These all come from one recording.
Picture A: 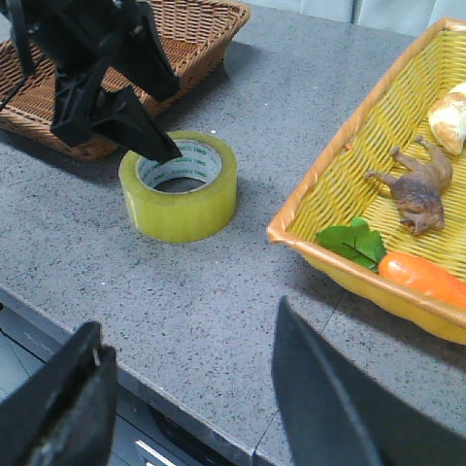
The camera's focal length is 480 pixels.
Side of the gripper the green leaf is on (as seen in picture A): right
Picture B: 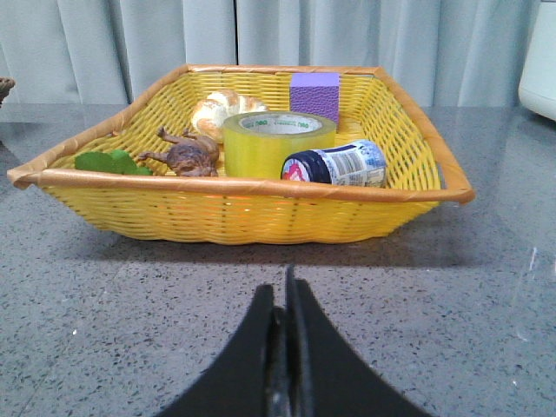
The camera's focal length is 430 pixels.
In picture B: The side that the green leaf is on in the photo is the left.
